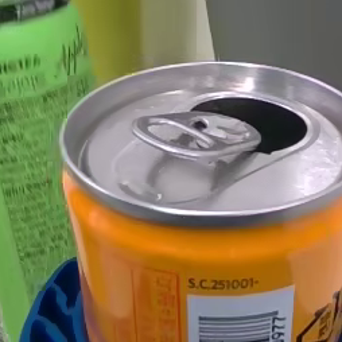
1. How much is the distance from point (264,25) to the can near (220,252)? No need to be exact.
about 19 centimetres
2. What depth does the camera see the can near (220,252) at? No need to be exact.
about 8 centimetres
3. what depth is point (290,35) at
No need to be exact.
about 25 centimetres
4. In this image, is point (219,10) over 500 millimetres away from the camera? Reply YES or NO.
NO
